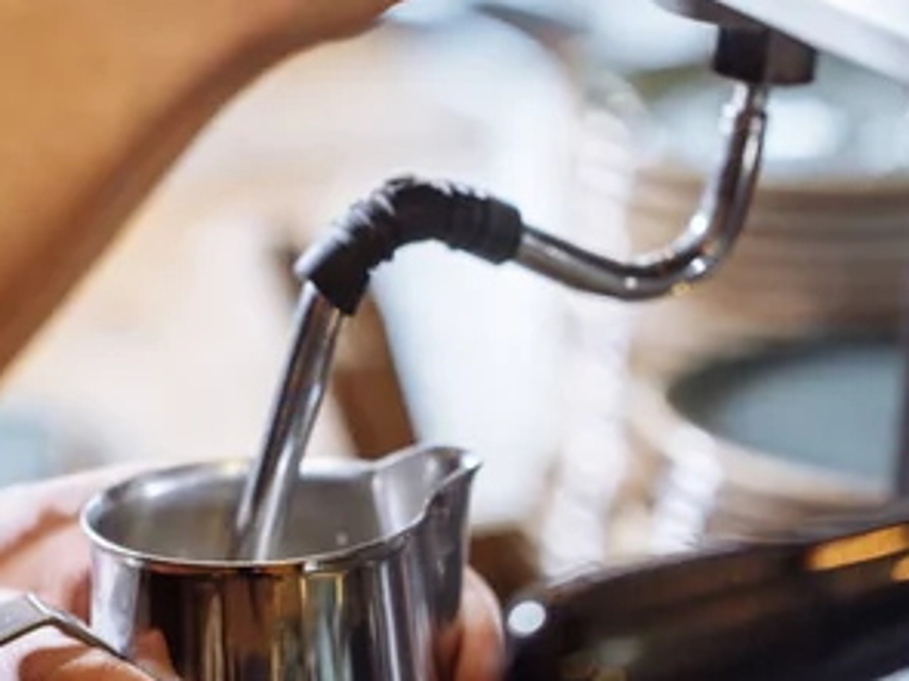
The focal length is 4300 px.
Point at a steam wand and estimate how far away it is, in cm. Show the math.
Location: (491, 244)
Edge pixels: (238, 509), (762, 134)
Size in the image = √((762 − 238)² + (509 − 134)²) = 644 px
True size ≈ 13.4 cm
Depth = focal length × true size / size in the image = 4300 × 13.4 / 644 = 89.5 cm
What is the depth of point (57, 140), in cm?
75.4
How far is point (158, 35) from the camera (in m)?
0.757
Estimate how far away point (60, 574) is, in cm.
97.9
